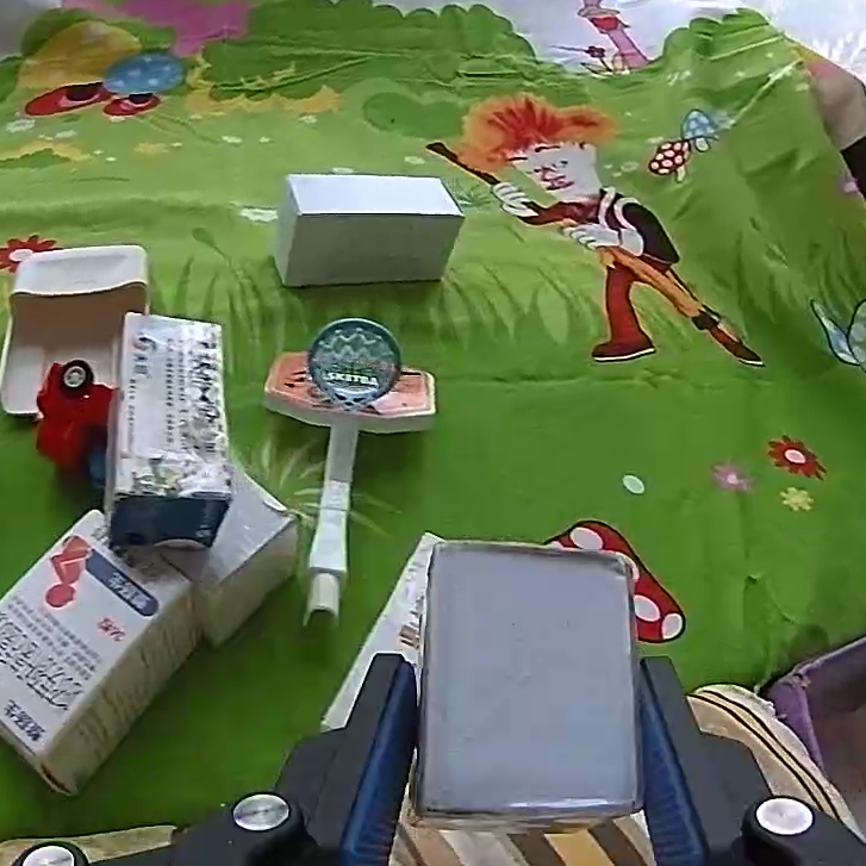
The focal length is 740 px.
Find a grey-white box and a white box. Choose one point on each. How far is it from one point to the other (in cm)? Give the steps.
Grey-white box: at (525, 684), depth ≈ 10.5 cm
White box: at (367, 228), depth ≈ 32.0 cm
Offset across the image ≈ 16.3 cm
Depth offset = 32.0 - 10.5 = 21.5 cm
Total distance = √(offset across the image² + depth offset²) = √(16.3² + 21.5²) = 27.0 cm
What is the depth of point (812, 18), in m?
0.636
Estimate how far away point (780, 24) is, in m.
0.638
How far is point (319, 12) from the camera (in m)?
0.461
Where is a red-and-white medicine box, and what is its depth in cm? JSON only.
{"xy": [73, 648], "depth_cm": 16.4}
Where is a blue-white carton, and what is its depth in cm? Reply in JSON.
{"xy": [170, 434], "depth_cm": 18.9}
